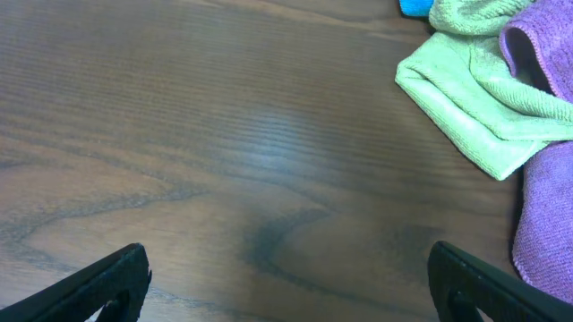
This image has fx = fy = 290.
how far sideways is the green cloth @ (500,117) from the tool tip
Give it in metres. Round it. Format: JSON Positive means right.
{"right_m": 0.15}
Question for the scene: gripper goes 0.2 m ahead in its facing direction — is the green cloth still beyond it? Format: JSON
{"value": false}
